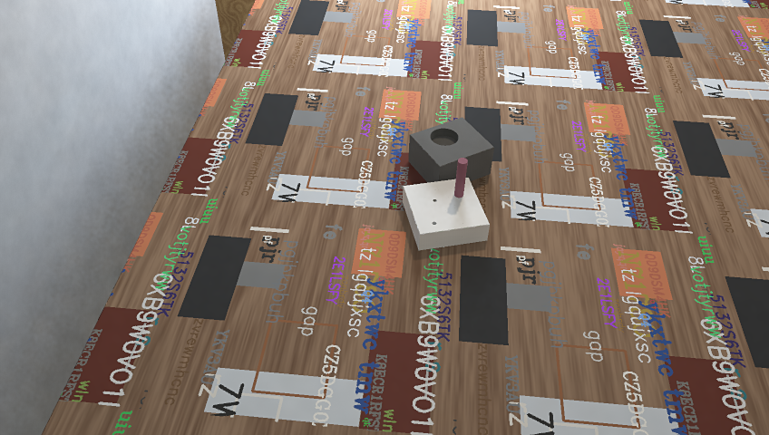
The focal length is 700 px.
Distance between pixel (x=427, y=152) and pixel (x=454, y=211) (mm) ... 86
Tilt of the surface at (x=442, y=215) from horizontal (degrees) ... 0
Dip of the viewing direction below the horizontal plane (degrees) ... 44
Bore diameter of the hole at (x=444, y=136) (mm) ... 33
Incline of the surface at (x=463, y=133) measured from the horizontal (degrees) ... 0
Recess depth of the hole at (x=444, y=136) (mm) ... 11
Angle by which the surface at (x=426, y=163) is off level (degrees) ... 90
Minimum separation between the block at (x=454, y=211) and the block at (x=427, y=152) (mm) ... 6
